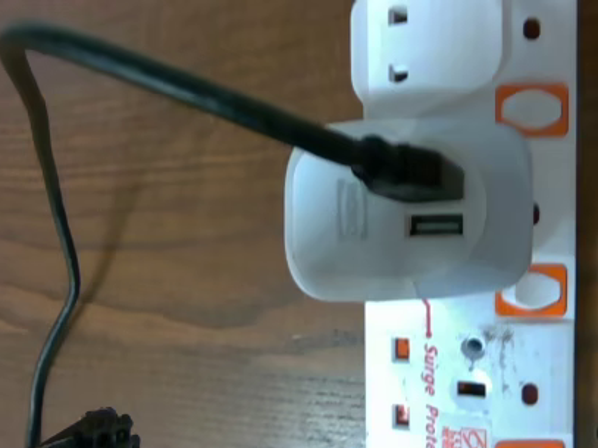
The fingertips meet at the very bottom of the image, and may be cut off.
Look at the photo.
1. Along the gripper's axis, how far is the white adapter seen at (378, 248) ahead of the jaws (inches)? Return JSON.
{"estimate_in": 1.7}
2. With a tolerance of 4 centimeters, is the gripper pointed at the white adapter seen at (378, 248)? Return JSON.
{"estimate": true}
